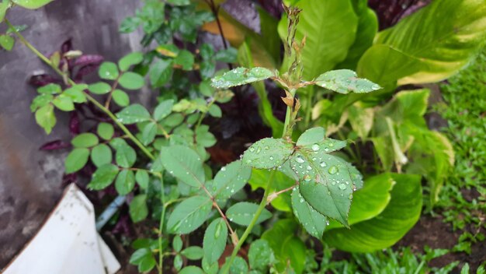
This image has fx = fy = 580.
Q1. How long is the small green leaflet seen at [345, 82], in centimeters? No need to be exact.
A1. 4 centimeters

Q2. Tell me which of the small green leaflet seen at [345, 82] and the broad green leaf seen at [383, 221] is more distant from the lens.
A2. The broad green leaf

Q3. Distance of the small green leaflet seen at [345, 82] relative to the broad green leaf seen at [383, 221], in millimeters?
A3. 294 millimeters

